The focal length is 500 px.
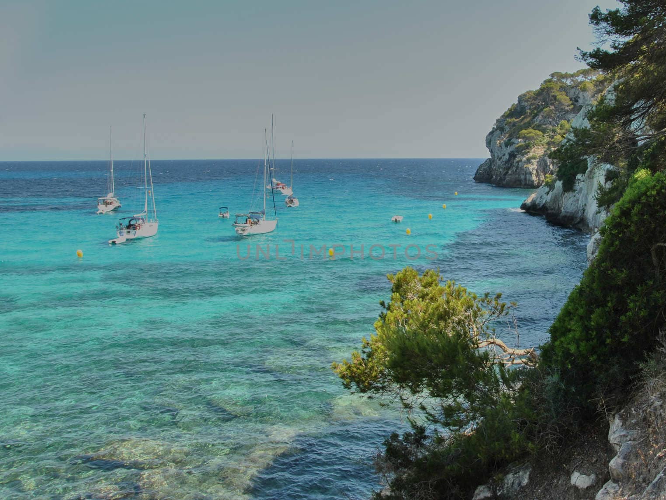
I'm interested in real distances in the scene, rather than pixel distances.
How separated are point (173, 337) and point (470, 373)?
60.9 feet

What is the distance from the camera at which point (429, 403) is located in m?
18.7

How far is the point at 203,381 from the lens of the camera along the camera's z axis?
20.4 m

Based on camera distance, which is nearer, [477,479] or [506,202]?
[477,479]

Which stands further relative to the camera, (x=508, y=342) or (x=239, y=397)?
(x=508, y=342)

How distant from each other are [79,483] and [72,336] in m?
13.3

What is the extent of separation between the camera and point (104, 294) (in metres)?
33.3

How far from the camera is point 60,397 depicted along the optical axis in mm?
19290

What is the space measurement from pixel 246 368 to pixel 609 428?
15.1m

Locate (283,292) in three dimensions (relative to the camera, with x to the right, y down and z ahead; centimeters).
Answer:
(-326, 282, 3296)

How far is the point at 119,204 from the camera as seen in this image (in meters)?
78.8

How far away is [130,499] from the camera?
43.8 ft

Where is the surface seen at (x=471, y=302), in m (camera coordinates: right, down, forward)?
(3.16, 1.21, 11.38)

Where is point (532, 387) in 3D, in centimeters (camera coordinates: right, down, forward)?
(421, 291, 1054)

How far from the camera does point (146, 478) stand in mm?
14270

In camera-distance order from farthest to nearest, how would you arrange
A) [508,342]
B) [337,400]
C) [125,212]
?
[125,212]
[508,342]
[337,400]

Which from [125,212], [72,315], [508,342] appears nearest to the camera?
[508,342]

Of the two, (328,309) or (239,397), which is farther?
(328,309)

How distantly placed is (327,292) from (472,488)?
22.7 m

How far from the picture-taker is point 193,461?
15116mm

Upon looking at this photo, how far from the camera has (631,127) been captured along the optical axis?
24.7 m

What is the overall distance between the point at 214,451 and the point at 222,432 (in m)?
1.10

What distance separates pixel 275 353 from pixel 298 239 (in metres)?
30.7
